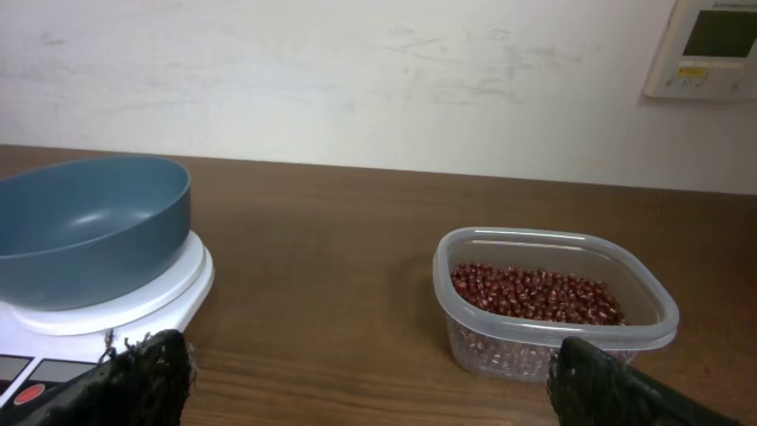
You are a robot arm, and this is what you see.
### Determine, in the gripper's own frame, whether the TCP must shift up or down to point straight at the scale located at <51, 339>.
Down.

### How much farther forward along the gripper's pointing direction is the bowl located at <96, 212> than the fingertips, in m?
0.262 meters.

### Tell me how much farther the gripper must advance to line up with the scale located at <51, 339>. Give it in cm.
14.0 centimeters.

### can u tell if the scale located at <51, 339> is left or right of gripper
Left.

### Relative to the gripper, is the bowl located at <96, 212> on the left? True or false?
True.

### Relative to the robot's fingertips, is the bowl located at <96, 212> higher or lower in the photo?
Higher.

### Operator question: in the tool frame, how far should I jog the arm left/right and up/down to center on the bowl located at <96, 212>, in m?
Left 0.272 meters, down 0.082 meters.

